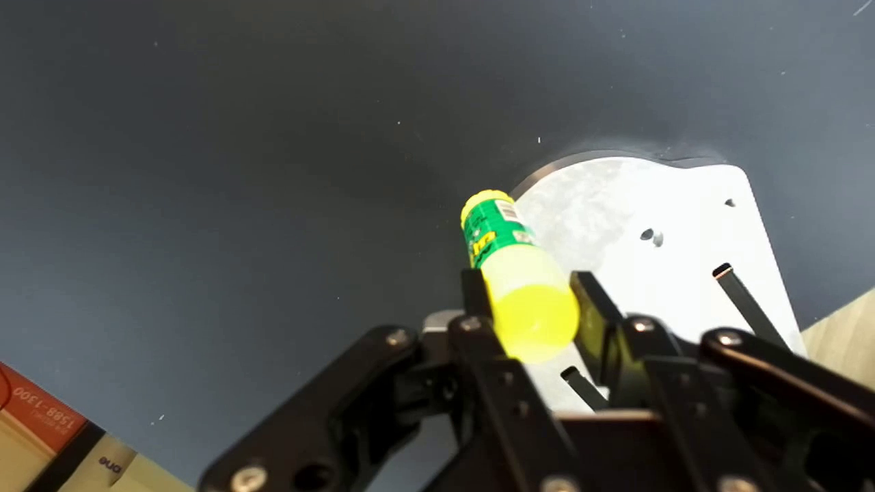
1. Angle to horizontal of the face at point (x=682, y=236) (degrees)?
2
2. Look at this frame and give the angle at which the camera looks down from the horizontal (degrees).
68
